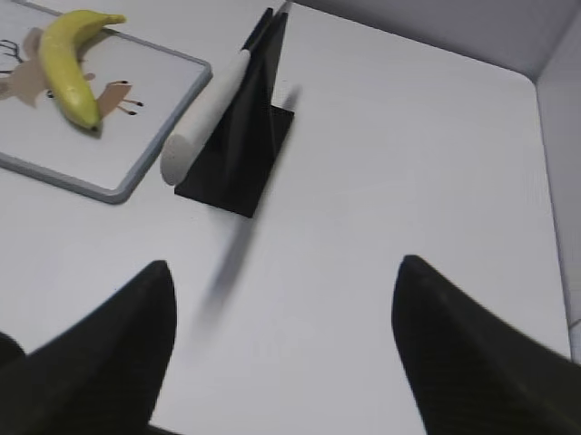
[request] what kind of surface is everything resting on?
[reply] a plain white tabletop
[request] How much is the distance from the knife stand at (238, 136) to the surface at (530, 166)? Roughly is fine.
[reply] 36 cm
[request] Along the optical axis, what's the offset from the knife stand at (238, 136) to the surface at (38, 82)? Roughly is fine.
[reply] 9 cm
[request] How far from the camera would you say the surface at (530, 166) is? Roughly is fine.
[reply] 53 cm
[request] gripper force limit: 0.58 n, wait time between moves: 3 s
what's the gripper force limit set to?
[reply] the gripper force limit is set to 0.58 n.
[request] Let me know the depth of the surface at (392, 97). Roughly is fine.
[reply] 56 cm
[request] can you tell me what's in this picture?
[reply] a black stand holding something with a thick pale rounded end sits on a white surface, next to a yellow banana on a white board with a grey edge, with dark gripper fingers at the bottom.
